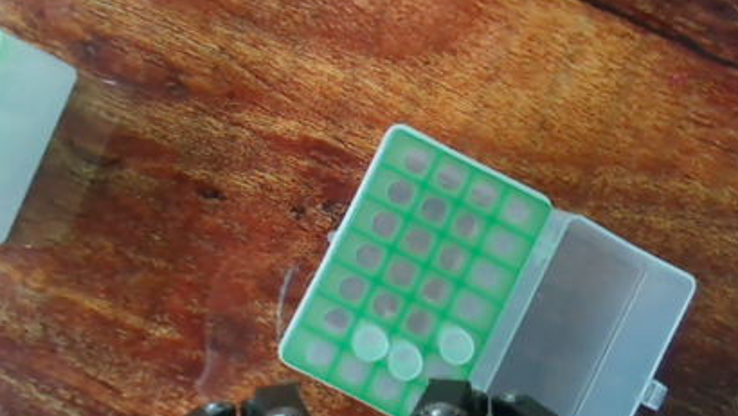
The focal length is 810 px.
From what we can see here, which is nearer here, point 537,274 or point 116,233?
point 537,274

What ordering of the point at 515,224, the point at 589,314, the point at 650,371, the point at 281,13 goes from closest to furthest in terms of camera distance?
the point at 515,224
the point at 650,371
the point at 589,314
the point at 281,13

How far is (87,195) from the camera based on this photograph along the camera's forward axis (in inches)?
19.93

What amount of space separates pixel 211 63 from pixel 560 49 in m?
0.22

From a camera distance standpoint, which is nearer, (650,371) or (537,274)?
(537,274)

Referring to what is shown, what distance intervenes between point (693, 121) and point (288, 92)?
0.848 ft

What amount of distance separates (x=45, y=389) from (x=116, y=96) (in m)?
0.19

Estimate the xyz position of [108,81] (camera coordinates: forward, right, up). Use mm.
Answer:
(504, -161, 78)

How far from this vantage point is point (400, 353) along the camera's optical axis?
0.37m

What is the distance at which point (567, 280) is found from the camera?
1.529 ft

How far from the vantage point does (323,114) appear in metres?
0.51

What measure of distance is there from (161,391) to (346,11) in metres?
0.26

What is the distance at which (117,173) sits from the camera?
0.51 metres

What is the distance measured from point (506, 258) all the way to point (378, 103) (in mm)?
169

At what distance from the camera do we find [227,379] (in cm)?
51.3

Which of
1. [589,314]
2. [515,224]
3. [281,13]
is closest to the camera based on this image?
[515,224]

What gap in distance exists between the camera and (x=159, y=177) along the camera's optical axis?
0.51 m

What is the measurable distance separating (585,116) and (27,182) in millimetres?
348

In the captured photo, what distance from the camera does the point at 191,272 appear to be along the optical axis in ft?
1.67

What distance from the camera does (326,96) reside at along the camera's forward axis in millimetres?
508

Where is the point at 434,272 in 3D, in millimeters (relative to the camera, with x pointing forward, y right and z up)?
(379, 31, -30)

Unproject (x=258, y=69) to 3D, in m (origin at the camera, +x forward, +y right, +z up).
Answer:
(0.506, -0.069, 0.087)

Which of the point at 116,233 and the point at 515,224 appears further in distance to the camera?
the point at 116,233
